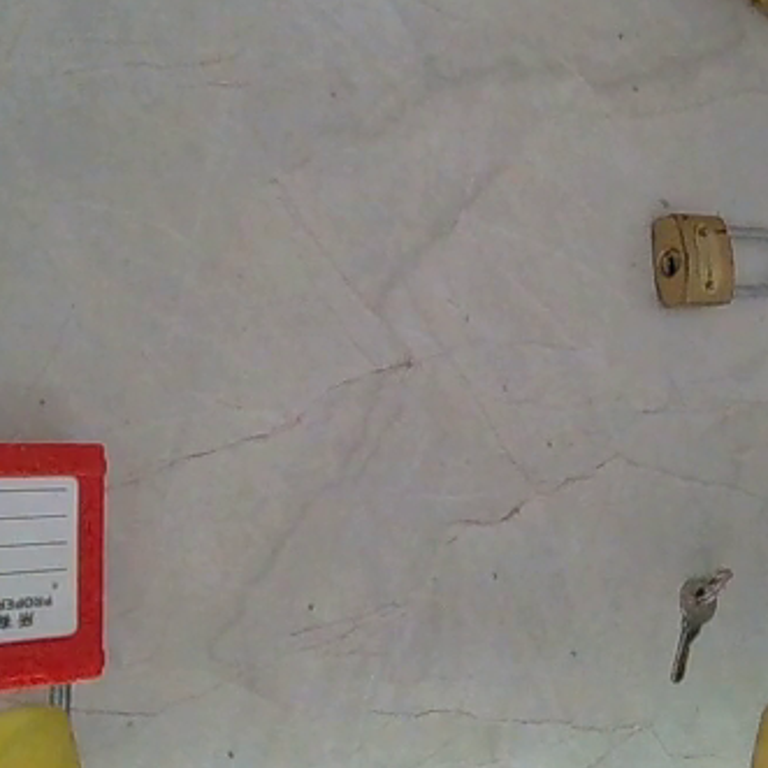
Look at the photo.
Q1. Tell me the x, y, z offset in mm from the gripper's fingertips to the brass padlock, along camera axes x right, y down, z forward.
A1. (91, -89, 201)

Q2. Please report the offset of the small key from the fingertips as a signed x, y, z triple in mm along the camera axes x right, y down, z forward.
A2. (97, 26, 210)

